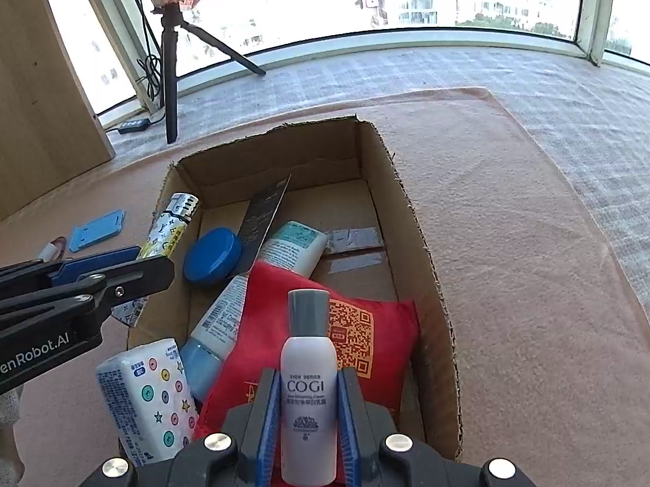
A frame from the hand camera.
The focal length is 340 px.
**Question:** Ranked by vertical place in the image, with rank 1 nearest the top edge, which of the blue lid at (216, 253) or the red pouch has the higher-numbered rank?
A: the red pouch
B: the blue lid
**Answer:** A

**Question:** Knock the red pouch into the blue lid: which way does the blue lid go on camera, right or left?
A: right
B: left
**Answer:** B

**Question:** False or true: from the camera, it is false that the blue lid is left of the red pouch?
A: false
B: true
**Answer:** A

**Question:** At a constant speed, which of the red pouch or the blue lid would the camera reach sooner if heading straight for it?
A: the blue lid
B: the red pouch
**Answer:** B

